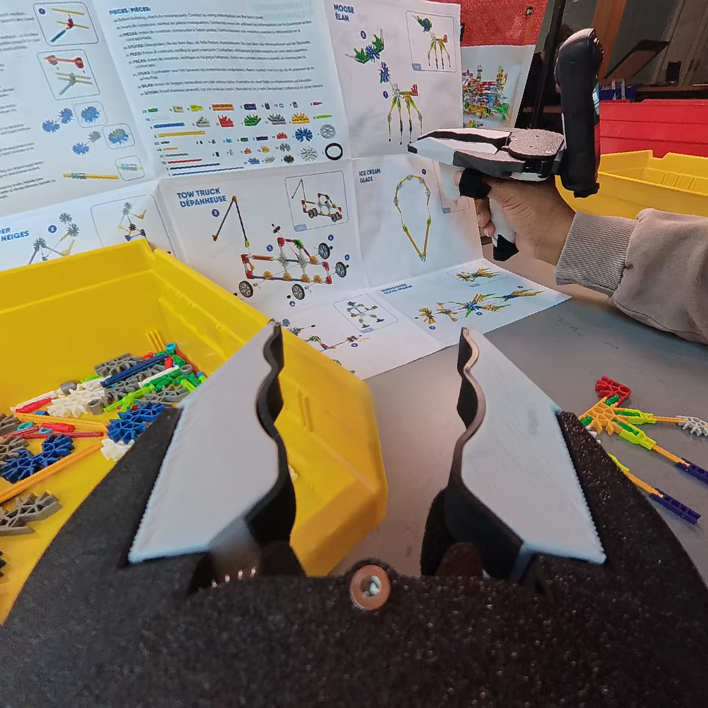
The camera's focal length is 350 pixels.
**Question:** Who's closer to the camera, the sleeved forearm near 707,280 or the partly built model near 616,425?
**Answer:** the partly built model

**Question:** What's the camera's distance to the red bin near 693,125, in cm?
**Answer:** 53.8 cm

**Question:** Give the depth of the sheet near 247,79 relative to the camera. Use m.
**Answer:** 0.335 m

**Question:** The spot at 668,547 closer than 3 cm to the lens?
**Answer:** no

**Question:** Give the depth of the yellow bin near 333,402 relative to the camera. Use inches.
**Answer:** 6.5 in

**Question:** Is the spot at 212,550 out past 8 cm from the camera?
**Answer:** no

